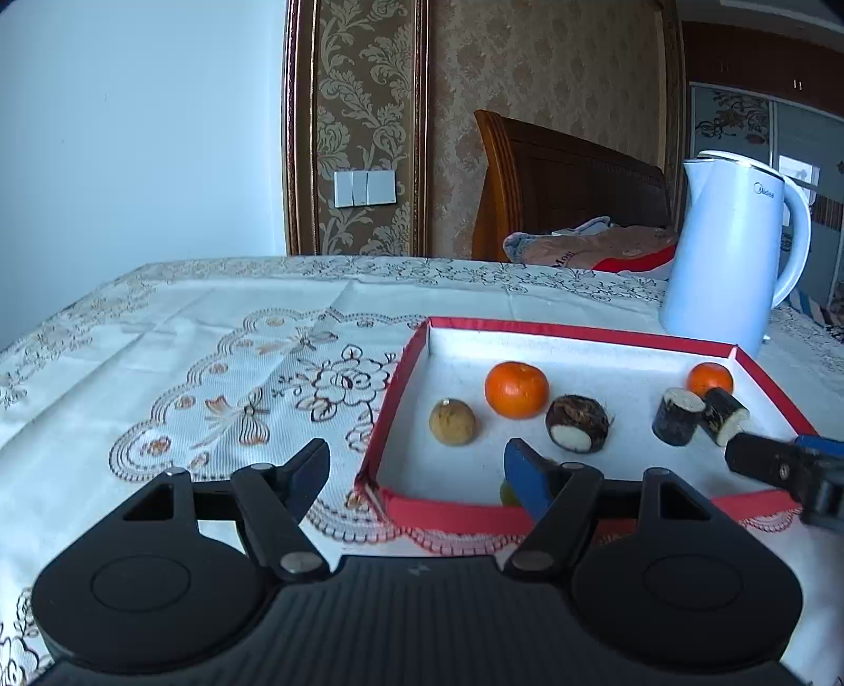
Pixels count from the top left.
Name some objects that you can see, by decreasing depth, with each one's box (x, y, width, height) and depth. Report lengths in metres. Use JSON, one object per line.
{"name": "wooden bed", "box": [472, 110, 200, 152], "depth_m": 1.228}
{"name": "white light switch", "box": [366, 170, 30, 35], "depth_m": 0.957}
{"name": "white light switch", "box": [352, 171, 16, 35], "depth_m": 0.917}
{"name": "white light switch", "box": [334, 171, 20, 37], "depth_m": 0.886}
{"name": "light blue electric kettle", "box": [660, 151, 151, 205], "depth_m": 0.336}
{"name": "brown round potato", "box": [429, 398, 48, 48], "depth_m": 0.227}
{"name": "dark yam piece", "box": [545, 395, 65, 59], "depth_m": 0.223}
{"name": "dark yam piece", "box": [652, 388, 53, 58], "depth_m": 0.216}
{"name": "red and white box", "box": [356, 317, 460, 219], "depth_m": 0.214}
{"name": "dark yam piece", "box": [701, 387, 49, 60], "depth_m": 0.212}

